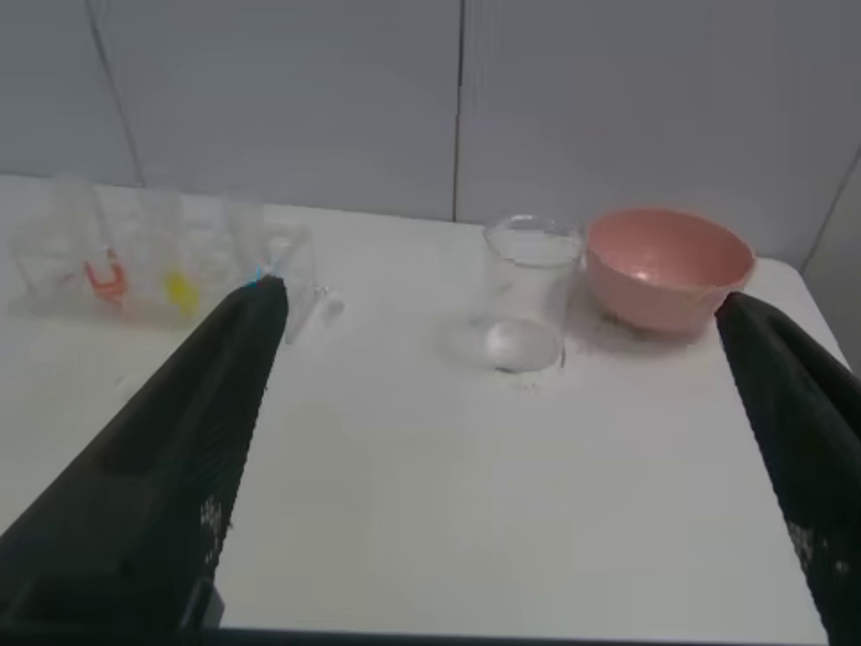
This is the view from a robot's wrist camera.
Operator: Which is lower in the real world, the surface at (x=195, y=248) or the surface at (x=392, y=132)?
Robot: the surface at (x=195, y=248)
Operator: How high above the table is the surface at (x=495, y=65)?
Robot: 17.8 cm
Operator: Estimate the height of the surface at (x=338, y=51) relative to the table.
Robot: 18.2 cm
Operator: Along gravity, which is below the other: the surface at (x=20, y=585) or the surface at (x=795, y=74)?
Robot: the surface at (x=795, y=74)
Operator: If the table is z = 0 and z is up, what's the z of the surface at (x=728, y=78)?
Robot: 17.9 cm
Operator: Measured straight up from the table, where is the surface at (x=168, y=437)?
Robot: 27.2 cm
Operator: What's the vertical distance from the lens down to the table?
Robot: 33.3 cm
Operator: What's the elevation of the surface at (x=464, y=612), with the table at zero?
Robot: 0.0 cm
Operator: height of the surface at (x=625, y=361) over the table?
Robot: 0.0 cm
